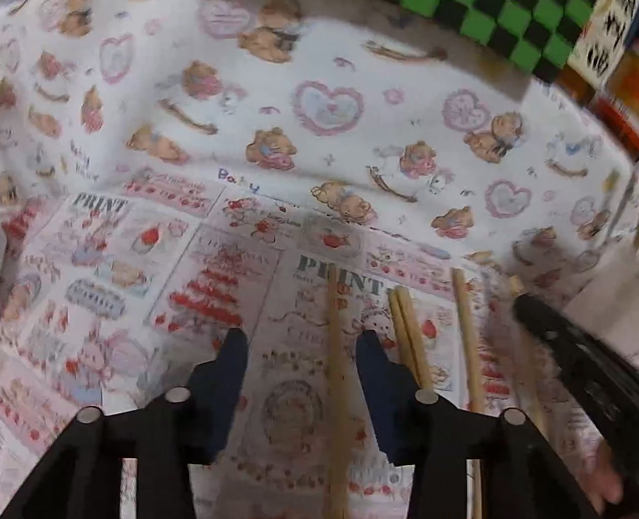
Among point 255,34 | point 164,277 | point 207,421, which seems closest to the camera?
point 207,421

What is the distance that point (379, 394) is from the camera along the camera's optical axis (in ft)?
0.285

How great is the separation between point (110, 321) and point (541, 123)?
0.835 feet

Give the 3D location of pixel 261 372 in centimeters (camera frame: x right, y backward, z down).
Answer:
(-2.6, -13.5, 5.2)

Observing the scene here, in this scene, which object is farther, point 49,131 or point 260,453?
point 49,131

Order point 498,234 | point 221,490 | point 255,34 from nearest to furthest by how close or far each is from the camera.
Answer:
1. point 221,490
2. point 255,34
3. point 498,234

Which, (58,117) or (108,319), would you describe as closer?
(108,319)

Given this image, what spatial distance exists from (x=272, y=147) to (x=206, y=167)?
4.9 cm

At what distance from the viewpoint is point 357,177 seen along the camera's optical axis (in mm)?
182

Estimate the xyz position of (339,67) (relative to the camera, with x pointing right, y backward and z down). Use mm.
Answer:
(11, -129, -92)

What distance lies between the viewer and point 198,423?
68 mm

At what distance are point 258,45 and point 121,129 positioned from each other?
106mm

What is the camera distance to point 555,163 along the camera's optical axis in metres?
0.147

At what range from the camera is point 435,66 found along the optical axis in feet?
0.396

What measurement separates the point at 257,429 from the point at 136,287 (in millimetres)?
93

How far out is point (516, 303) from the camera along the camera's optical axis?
0.169 metres

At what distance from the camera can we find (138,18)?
10.5 centimetres

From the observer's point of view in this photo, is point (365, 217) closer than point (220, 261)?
No

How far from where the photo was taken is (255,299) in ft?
0.517

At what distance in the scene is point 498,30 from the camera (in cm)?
8.5

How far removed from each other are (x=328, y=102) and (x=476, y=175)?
99 millimetres

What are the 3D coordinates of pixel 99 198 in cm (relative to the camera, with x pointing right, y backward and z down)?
(-15.4, -17.4, -4.3)

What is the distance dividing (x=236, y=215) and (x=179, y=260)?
4.9 centimetres
